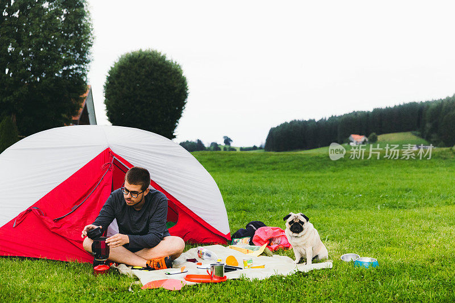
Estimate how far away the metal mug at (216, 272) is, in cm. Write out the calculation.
Edges: (216, 263), (216, 280)
Physical size ~ 16.5 cm
Size in the image = 280 - 263 = 17 px
Focal length ~ 360 px
Depth = focal length * physical size / size in the image = 360 * 16.5 / 17 = 349.4 cm
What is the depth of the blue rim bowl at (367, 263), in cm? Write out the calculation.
Edges: (354, 262), (378, 263)
Physical size ~ 26.9 cm
Size in the image = sqrt((378 - 354)**2 + (263 - 262)**2) = 24 px
Depth = focal length * physical size / size in the image = 360 * 26.9 / 24 = 403.5 cm
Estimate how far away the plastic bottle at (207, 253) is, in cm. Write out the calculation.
Edges: (197, 250), (217, 259)
Physical size ~ 27.0 cm
Size in the image = sqrt((217 - 197)**2 + (259 - 250)**2) = 22 px
Depth = focal length * physical size / size in the image = 360 * 27.0 / 22 = 441.8 cm
